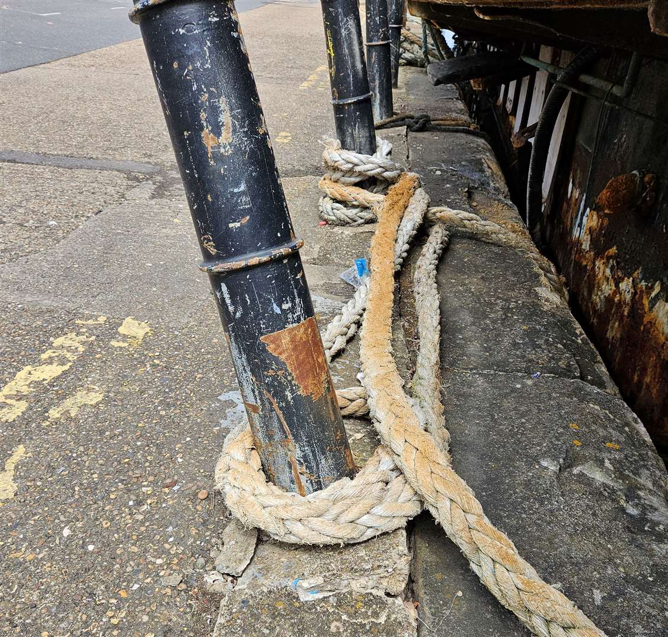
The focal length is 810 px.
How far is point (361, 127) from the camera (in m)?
3.05
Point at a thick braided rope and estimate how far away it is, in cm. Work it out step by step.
Position in the image: (344, 495)
Edge pixels: (290, 541), (426, 196)
Size in the image = √((426 − 290)² + (541 − 196)²) = 371 px
True size ≈ 69.7 cm
Depth = focal length × true size / size in the image = 810 × 69.7 / 371 = 152.2 cm
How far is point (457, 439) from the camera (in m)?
1.78
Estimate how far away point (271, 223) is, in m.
1.37
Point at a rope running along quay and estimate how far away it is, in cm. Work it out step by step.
Position in the image: (403, 419)
Edge pixels: (366, 156), (540, 636)
Size in the image = √((540 − 366)² + (636 − 156)²) = 511 px
True size ≈ 97.5 cm
Depth = focal length × true size / size in the image = 810 × 97.5 / 511 = 154.5 cm
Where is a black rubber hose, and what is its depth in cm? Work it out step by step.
Position in the image: (546, 136)
Edge pixels: (529, 231), (583, 48)
Size in the image = √((583 − 529)² + (231 − 48)²) = 191 px
True size ≈ 78.6 cm
Depth = focal length × true size / size in the image = 810 × 78.6 / 191 = 333.3 cm
